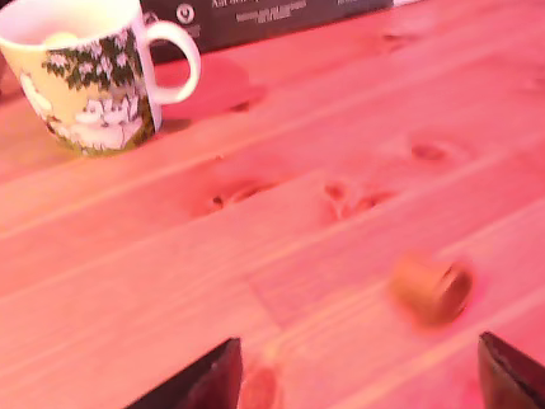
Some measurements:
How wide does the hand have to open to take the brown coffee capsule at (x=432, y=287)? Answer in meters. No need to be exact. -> 0.04 meters.
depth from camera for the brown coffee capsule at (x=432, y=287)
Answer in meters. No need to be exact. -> 0.28 meters.
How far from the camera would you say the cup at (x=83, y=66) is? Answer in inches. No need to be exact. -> 12 inches.
